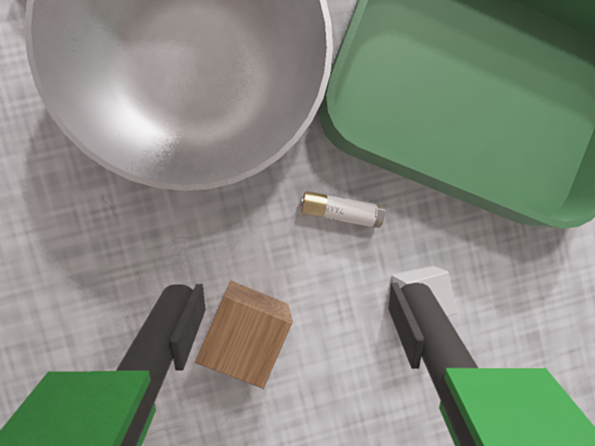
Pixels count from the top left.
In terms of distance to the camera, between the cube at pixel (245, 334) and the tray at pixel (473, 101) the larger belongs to the tray.
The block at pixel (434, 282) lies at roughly 22 cm from the camera.
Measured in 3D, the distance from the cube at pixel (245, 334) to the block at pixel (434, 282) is 11 cm.
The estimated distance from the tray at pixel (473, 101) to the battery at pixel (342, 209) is 11 cm.
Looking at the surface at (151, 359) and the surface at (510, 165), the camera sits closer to the surface at (151, 359).
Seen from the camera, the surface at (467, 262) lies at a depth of 25 cm.
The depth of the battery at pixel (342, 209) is 23 cm.
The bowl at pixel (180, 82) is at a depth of 23 cm.
